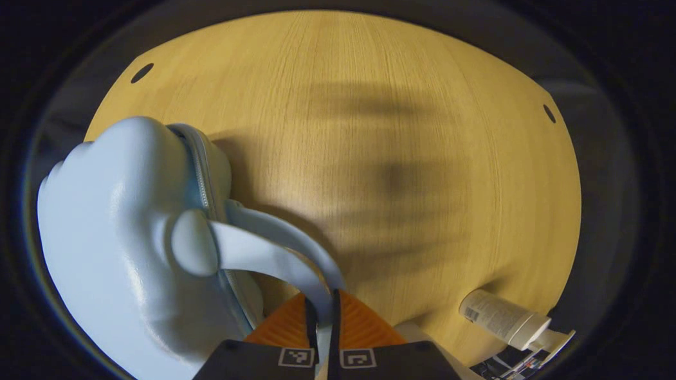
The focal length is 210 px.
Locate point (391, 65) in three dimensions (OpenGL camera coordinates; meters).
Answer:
(0.063, 0.165, -0.193)

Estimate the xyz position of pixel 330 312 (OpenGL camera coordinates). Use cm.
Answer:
(-0.4, -8.3, -10.3)

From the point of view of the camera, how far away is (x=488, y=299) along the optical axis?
0.14 m

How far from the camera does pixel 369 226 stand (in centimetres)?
16.2

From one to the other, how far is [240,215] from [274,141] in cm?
7.6

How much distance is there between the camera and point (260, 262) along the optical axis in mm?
93

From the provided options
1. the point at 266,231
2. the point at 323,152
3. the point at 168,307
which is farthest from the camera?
the point at 323,152

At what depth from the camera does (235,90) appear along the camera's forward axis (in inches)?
6.59

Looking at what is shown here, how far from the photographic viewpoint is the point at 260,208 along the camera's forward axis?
155 mm

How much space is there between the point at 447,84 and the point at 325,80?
0.15 meters

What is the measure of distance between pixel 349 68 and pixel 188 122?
17.7cm

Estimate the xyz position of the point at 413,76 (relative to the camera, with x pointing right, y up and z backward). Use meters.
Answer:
(0.088, 0.151, -0.194)

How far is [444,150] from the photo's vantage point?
182 mm

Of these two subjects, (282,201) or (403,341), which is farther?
(282,201)

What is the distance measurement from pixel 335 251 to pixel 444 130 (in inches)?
6.81

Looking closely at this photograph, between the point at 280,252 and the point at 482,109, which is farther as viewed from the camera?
the point at 482,109

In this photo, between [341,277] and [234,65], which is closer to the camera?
[341,277]

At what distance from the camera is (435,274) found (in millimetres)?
162

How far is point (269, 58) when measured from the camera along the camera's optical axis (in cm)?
17.9

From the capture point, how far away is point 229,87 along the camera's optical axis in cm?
16.8

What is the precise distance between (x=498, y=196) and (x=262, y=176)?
248 millimetres

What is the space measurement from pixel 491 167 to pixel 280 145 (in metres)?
0.23

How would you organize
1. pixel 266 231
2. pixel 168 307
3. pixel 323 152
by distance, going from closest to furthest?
pixel 168 307, pixel 266 231, pixel 323 152
